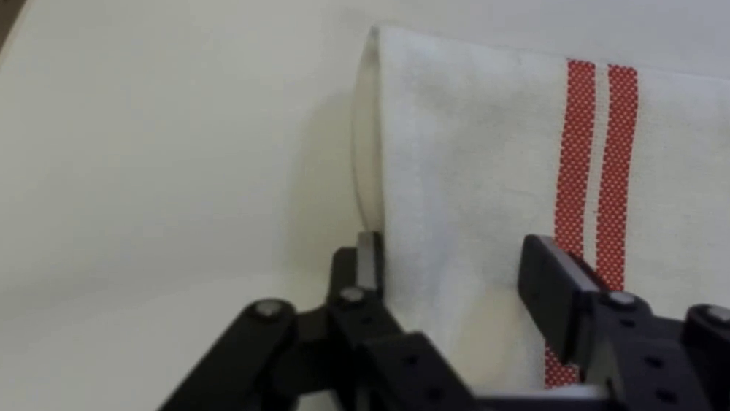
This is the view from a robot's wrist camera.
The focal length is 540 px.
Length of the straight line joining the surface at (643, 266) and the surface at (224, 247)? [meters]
Around 0.138 meters, point to point.
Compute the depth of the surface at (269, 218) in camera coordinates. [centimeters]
Approximately 16.8 centimeters.
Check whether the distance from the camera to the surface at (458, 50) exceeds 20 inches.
Nope.
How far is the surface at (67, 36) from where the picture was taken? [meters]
The depth is 0.164 meters.
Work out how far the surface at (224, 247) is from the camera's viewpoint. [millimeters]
Close to 165 millimeters.
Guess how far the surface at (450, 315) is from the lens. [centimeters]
Looks like 16.9 centimeters.
